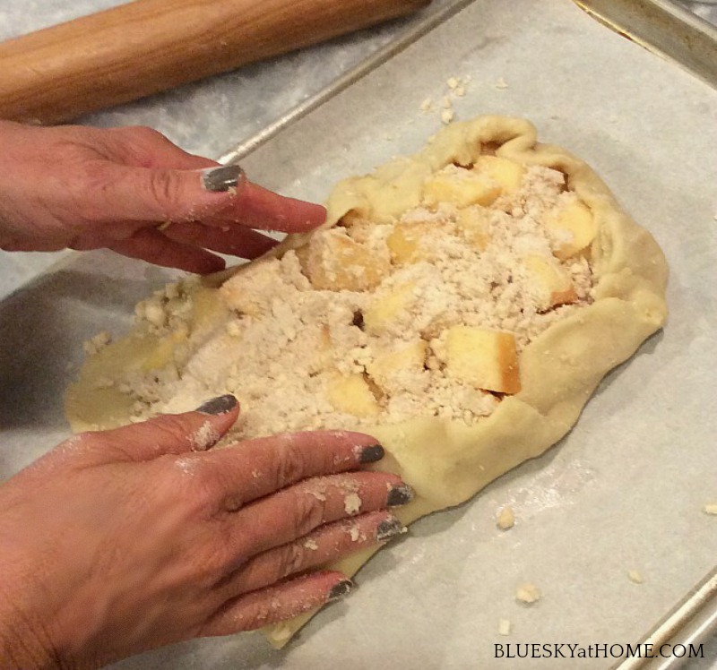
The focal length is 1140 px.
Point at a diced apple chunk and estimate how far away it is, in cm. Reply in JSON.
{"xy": [341, 263], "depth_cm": 51.7}
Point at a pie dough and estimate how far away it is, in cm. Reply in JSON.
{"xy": [456, 349], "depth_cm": 49.4}
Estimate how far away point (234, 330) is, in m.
0.51
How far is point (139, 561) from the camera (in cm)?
42.2
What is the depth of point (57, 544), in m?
0.41
